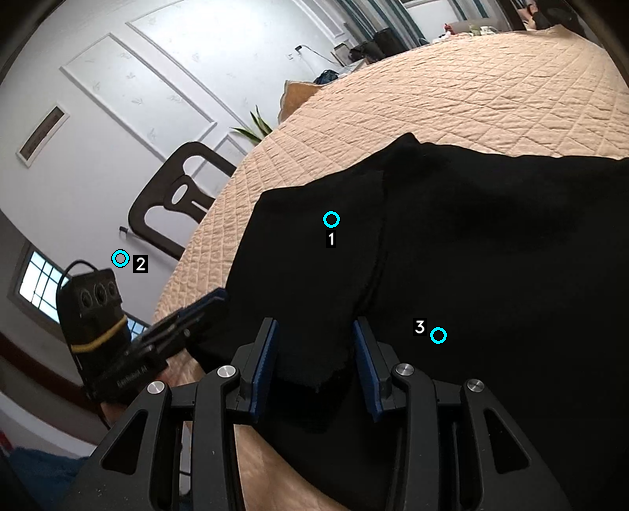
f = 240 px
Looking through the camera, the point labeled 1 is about 7 inches away.
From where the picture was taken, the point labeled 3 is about 4 inches away.
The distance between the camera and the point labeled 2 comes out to 38 inches.
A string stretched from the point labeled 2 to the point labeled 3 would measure 53 inches.
